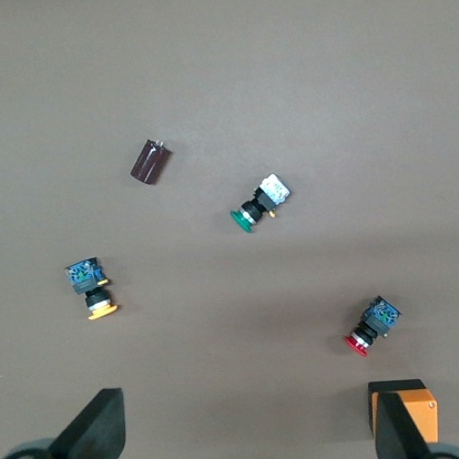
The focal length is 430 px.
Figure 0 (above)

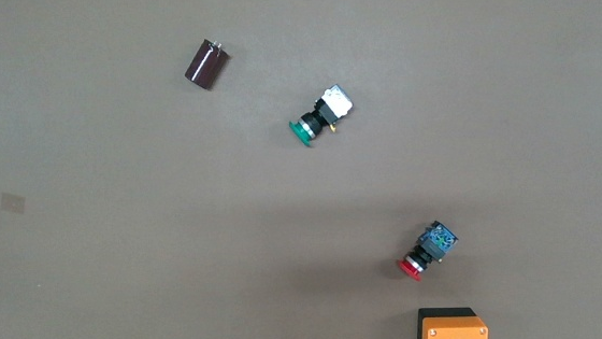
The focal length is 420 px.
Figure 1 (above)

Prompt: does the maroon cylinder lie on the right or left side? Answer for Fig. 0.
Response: Left.

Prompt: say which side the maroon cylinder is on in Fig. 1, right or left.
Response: Left.

